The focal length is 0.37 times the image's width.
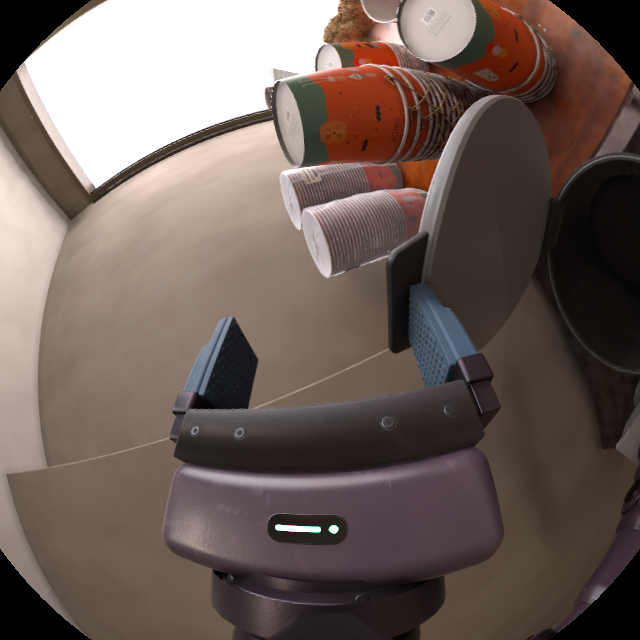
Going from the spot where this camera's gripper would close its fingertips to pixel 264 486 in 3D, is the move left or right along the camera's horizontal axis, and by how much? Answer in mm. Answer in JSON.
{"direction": "left", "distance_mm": 17}

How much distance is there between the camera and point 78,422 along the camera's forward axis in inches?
23.15

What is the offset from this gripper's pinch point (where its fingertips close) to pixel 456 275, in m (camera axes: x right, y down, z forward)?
(0.078, -0.030, -0.009)

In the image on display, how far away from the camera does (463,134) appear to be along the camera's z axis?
7.4cm

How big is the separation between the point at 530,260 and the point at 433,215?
0.204 meters

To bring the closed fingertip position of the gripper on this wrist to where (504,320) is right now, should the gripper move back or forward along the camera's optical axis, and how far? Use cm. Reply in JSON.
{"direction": "forward", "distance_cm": 9.3}

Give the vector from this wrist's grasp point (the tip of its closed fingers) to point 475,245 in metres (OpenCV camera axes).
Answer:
(0.091, -0.049, -0.014)

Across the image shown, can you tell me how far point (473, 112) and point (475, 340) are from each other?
19.4cm

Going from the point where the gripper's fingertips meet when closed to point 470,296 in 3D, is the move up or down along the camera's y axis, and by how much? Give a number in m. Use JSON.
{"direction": "up", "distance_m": 0.021}

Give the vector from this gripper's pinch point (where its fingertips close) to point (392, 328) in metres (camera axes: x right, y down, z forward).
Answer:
(0.037, 0.001, -0.005)

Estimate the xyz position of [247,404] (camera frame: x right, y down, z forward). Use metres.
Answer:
(-0.040, 0.046, 0.121)

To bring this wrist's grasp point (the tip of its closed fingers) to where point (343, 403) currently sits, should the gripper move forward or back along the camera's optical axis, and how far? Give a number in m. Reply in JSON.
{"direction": "back", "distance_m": 0.066}

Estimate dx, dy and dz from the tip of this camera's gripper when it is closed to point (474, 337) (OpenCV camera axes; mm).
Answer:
(143, 13, 60)

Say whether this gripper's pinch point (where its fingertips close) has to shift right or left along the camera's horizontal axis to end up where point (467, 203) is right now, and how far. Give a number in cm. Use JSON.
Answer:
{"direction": "right", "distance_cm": 7.4}

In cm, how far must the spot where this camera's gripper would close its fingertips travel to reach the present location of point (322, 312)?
64.5

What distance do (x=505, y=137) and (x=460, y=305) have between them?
0.395 feet

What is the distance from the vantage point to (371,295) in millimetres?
798

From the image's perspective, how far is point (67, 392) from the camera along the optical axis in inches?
24.96

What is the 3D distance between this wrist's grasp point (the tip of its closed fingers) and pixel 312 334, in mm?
617

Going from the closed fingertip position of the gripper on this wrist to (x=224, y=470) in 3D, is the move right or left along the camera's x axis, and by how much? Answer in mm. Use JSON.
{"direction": "left", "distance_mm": 30}
